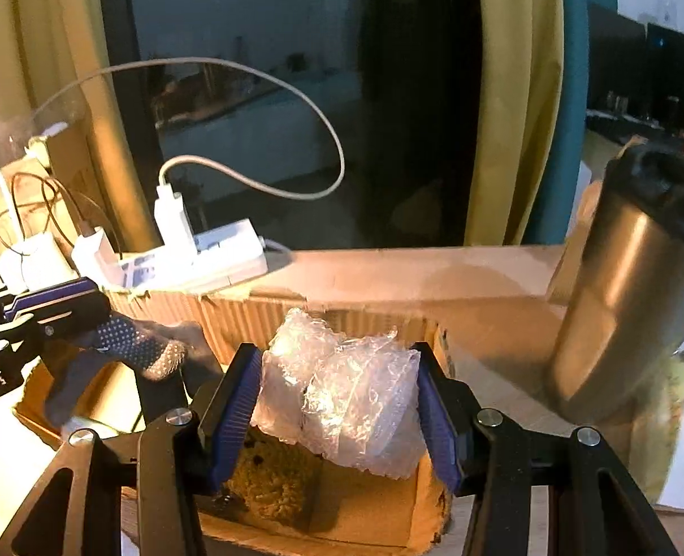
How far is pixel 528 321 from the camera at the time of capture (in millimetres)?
259

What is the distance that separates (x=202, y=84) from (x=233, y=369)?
61.0 centimetres

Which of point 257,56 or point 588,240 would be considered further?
point 257,56

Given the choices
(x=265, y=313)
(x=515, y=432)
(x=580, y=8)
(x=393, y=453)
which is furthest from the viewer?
(x=580, y=8)

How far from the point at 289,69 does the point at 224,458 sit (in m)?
0.685

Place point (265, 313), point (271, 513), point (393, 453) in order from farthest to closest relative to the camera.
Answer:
point (265, 313), point (271, 513), point (393, 453)

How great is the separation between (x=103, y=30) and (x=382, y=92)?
556 mm

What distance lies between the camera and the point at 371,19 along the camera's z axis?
22.08 inches

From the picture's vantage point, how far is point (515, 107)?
0.572m

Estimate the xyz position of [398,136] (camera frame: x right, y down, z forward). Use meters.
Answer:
(0.130, -0.319, 0.734)

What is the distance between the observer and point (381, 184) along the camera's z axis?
0.801 meters

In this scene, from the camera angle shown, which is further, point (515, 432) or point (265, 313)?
point (265, 313)

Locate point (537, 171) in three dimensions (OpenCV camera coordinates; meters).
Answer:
(0.445, -0.234, 0.674)

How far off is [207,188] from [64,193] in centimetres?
36.4

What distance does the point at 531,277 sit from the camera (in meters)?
0.298

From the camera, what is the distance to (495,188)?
27.26 inches

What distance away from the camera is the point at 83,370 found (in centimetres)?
15.3

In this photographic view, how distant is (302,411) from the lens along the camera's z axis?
11.0 cm

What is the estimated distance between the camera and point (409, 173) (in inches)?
31.60

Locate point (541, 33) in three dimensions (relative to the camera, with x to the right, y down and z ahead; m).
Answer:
(0.417, -0.490, 0.493)

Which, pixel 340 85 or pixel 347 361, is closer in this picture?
pixel 347 361

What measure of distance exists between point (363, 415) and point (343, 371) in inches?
0.63

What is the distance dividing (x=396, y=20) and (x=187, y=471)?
0.777 m
